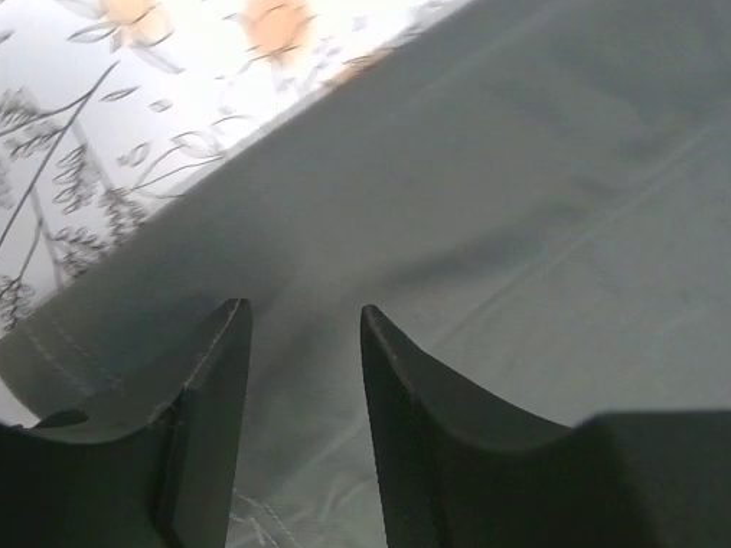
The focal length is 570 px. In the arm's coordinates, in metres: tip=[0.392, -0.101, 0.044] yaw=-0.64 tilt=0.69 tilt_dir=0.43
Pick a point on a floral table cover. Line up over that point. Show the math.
Floral table cover: pixel (68, 54)
Going straight down, the gripper lands at: (269, 281)
Gap right in the picture ≈ -0.051 m
Gap up in the picture ≈ 0.065 m
Picture right, in the arm's axes = (cos(yaw), sin(yaw)) = (cos(-0.64), sin(-0.64)) = (0.802, -0.597)
Picture up, in the arm's axes = (-sin(yaw), cos(yaw)) = (0.597, 0.802)
Move = gap right * picture right + gap up * picture up = -0.051 * (0.802, -0.597) + 0.065 * (0.597, 0.802) = (-0.002, 0.083) m
New position = tip + move = (0.392, -0.101) + (-0.002, 0.083) = (0.390, -0.018) m
Distance to move = sqrt((-0.002)^2 + 0.083^2) = 0.083 m
Lined up before moving (within 0.02 m)? 0.083 >= 0.02, so no
